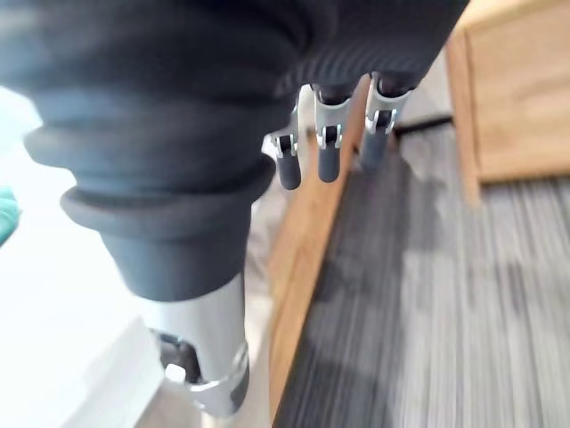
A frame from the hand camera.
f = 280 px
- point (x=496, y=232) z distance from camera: 68 cm
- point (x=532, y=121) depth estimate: 55 cm
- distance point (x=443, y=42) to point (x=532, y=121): 67 cm
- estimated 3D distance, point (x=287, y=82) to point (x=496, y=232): 82 cm
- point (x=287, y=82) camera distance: 7 cm
